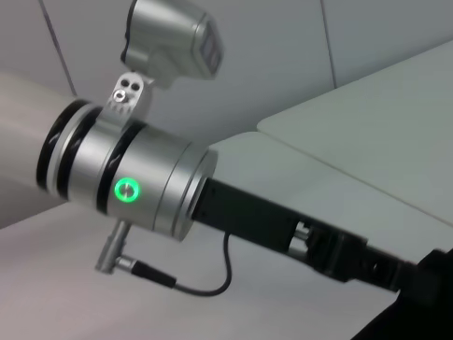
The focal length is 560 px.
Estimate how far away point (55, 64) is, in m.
0.757
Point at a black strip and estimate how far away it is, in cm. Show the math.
Pixel: (76, 106)
Edges: (37, 182), (75, 100)
Apparent size = sqrt((75 - 37)^2 + (182 - 100)^2) = 90 px
True size: about 5.1 cm
Depth = focal length * true size / apparent size = 560 * 5.1 / 90 = 31.7 cm
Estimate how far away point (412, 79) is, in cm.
92.0
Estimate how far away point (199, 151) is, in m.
0.340
